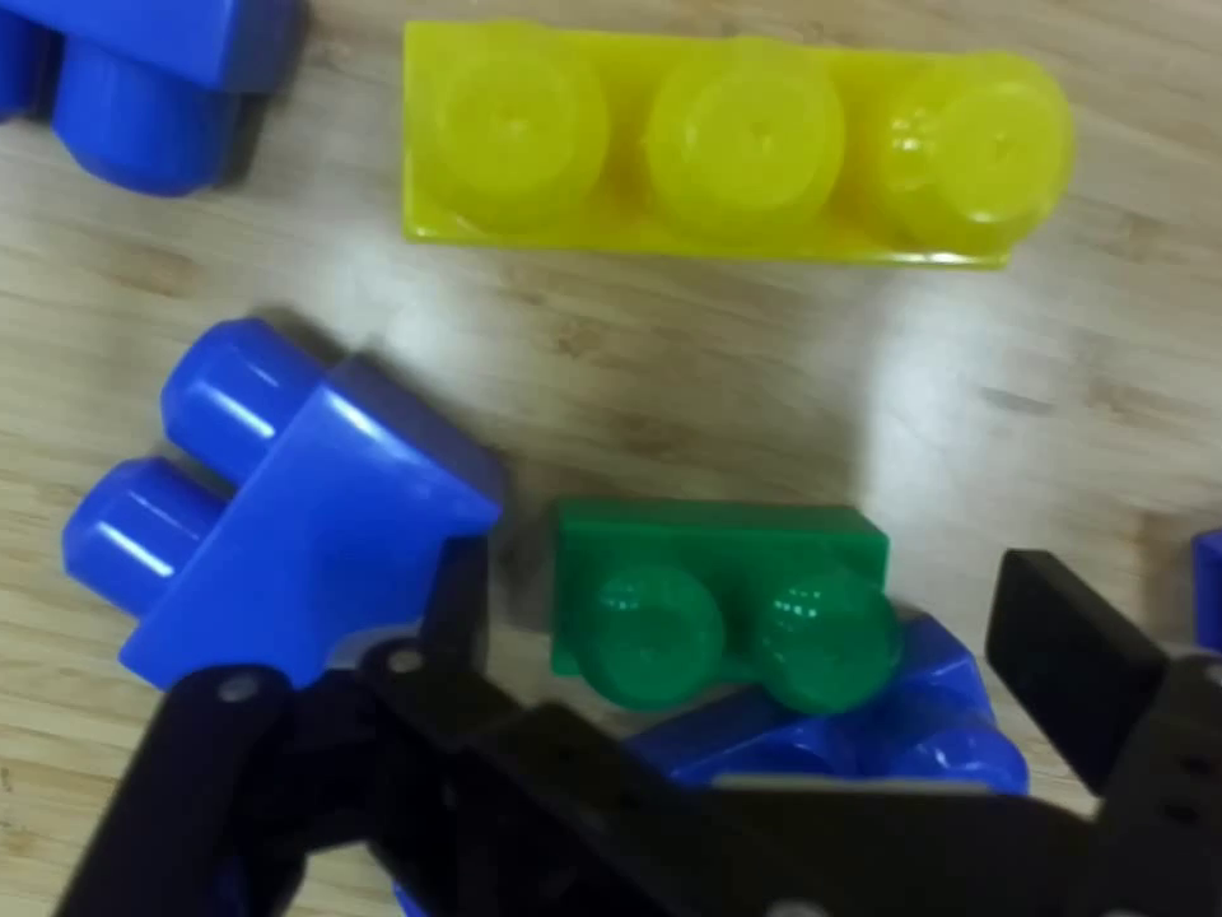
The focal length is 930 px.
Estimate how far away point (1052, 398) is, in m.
0.189
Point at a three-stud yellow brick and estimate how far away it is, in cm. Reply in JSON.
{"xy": [745, 142], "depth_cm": 11.8}
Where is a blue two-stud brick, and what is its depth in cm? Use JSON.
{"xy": [312, 535], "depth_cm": 15.5}
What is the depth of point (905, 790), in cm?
9.7
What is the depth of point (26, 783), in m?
0.198
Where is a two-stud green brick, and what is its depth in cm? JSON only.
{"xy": [719, 549], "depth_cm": 16.9}
